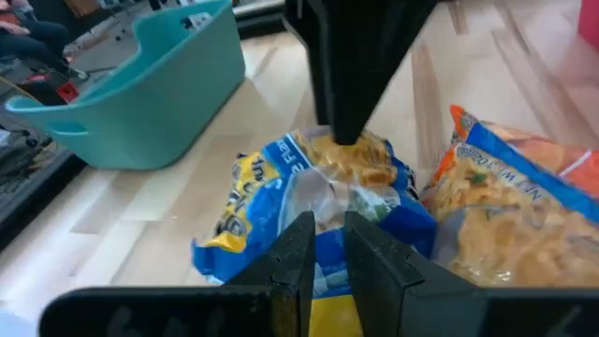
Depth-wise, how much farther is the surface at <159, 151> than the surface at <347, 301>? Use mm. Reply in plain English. 142 mm.
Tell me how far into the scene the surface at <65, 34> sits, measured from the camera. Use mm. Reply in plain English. 3214 mm or so.
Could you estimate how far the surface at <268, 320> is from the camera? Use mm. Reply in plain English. Approximately 36 mm.
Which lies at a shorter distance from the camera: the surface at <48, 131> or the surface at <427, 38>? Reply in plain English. The surface at <48, 131>, it seems.
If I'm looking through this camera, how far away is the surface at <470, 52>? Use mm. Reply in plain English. Its depth is about 270 mm.
